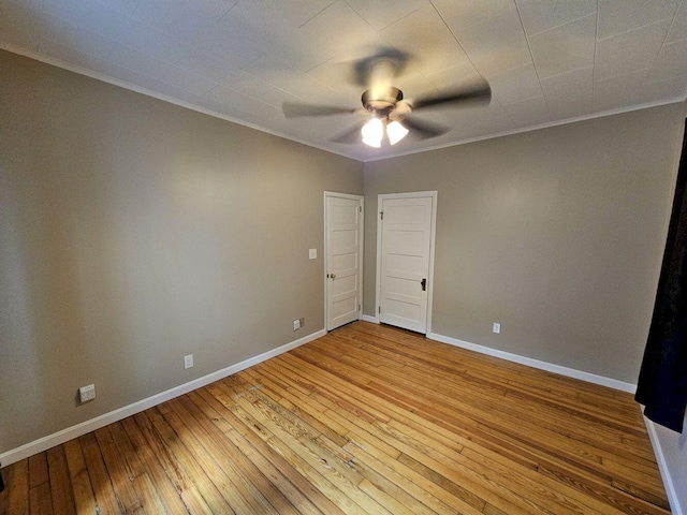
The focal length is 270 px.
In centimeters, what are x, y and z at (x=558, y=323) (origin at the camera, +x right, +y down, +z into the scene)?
(229, 70, 283)

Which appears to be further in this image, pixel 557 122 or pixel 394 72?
pixel 557 122

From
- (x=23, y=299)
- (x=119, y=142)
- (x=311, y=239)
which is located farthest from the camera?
(x=311, y=239)

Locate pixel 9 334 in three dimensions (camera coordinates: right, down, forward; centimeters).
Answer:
(-212, 49, 169)

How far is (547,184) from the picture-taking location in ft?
9.21

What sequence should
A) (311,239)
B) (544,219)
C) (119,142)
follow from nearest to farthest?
(119,142) < (544,219) < (311,239)

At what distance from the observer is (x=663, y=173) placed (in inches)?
90.3

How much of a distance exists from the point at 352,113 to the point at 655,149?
8.68 feet

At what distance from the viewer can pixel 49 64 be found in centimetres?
174

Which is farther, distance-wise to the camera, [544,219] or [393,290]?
[393,290]

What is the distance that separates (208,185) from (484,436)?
3.17 m

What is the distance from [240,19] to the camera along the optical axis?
1.39 metres

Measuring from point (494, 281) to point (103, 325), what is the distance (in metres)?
3.85

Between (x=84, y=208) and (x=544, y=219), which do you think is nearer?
(x=84, y=208)

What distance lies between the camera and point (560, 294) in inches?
110

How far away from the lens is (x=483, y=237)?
3264 mm

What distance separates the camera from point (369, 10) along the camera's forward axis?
1.29 metres

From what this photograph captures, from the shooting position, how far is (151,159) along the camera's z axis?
2.20 meters

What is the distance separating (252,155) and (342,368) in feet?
8.32

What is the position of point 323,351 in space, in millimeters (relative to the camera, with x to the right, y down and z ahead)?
(-254, 1200, 3410)

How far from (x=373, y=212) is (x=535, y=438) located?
3221 mm

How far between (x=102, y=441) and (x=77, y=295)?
108cm

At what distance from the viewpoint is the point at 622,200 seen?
2.46 m
